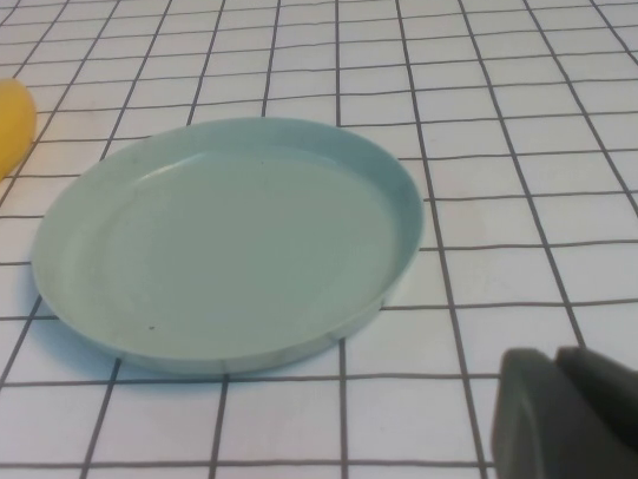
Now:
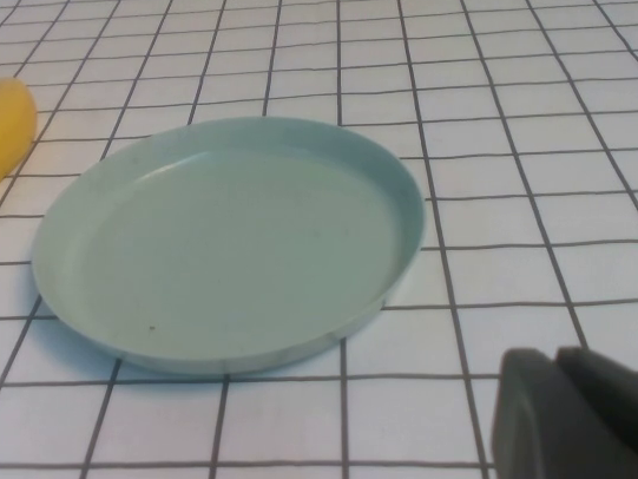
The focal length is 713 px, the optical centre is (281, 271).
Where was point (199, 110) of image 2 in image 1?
[199, 110]
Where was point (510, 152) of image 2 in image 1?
[508, 153]
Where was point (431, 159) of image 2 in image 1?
[429, 160]
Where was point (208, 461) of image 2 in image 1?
[207, 461]
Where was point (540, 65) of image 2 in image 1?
[538, 66]
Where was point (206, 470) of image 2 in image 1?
[206, 469]
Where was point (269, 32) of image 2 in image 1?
[268, 33]
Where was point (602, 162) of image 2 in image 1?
[600, 162]
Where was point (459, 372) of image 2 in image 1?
[457, 372]
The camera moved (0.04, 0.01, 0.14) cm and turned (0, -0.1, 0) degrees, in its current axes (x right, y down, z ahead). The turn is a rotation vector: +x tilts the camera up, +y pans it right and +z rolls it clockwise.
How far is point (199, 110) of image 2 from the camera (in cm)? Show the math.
Same point in image 1: (199, 110)
Lens distortion: small
Corrected for the turn = (199, 110) rotated by (0, 0.1, 0) degrees = (200, 110)
Shift in x = 200 - 199 = 1 px, too small to triangulate
Depth ~ 47.7 cm
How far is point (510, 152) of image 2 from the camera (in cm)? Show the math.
Same point in image 1: (508, 153)
Lens distortion: small
Corrected for the turn = (508, 153) rotated by (0, 0.1, 0) degrees = (509, 153)
Shift in x = 509 - 510 = -1 px, too small to triangulate
Depth ~ 41.0 cm
